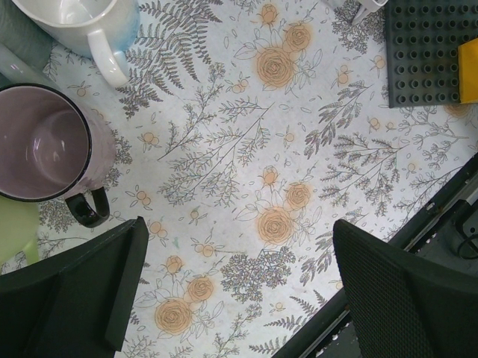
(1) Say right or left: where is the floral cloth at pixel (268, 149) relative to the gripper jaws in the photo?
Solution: Right
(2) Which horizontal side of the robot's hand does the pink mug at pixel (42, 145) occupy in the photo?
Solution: Left
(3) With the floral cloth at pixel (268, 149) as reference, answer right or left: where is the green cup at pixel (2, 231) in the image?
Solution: Left
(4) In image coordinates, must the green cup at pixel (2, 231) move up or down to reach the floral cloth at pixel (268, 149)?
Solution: Up
